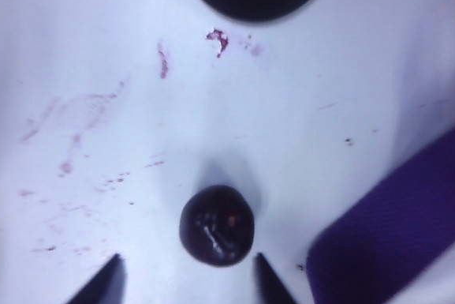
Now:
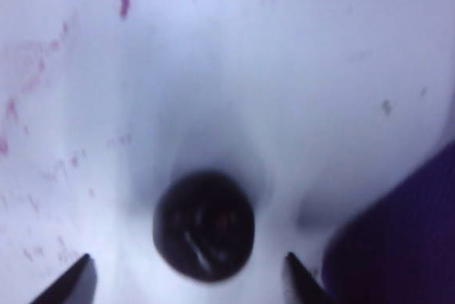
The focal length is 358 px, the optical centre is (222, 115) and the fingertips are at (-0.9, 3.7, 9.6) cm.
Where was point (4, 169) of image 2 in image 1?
[66, 185]
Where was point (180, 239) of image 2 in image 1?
[201, 233]
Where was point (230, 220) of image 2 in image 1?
[237, 221]
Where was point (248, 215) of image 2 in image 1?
[250, 218]
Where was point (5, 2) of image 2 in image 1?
[78, 66]
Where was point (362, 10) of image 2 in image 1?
[329, 74]
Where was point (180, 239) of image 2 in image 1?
[200, 233]
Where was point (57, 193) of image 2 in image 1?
[106, 203]
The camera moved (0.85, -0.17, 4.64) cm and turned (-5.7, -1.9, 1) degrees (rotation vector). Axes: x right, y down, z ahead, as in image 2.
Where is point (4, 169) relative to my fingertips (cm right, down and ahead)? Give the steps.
Match in image 1: (66, 185)
Lens distortion: small
With the camera's turn undone = (66, 185) rotated by (5.7, 1.9, -1) degrees = (83, 150)
Disparity in x = 83 - 4 = 79 px
Pixels from centre = 83 - 222 = -139 px
Depth = (focal length · move right - pixels from centre · move ahead) / disparity = (358 · 0.85 - (-139) · 4.64) / 79 = (304.3 - (-644.96)) / 79 = 949.26 / 79 = 12.0 cm
Right of the camera = (x - centre x) · depth / focal length = (4 - 222) · 12.0 / 358 = -7.3 cm
Down from the camera = (y - centre y) · depth / focal length = (169 - 115) · 12.0 / 358 = 1.8 cm
Offset = (right, down, depth) - fingertips = (-7.3, 1.8, 12.0) - (-0.9, 3.7, 9.6) = (-6.4, -1.9, 2.4) cm
Between the fingers? no
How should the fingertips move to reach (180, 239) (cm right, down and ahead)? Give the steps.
Match in image 1: (201, 233)
Lens distortion: small
With the camera's turn undone = (201, 233) rotated by (5.7, 1.9, -1) degrees = (215, 195)
Disparity in y = 195 - 239 = -44 px
Pixels from centre = 195 - 115 = 80 px
Depth = (focal length · move down - pixels from centre · move ahead) / disparity = (358 · (-0.17) - 80 · 4.64) / (-44) = (-60.86 - 371.2) / (-44) = -432.06 / (-44) = 9.8 cm
Right of the camera = (x - centre x) · depth / focal length = (180 - 222) · 9.8 / 358 = -1.1 cm
Down from the camera = (y - centre y) · depth / focal length = (239 - 115) · 9.8 / 358 = 3.4 cm
Offset = (right, down, depth) - fingertips = (-1.1, 3.4, 9.8) - (-0.9, 3.7, 9.6) = (-0.2, -0.3, 0.2) cm
Between the fingers? yes
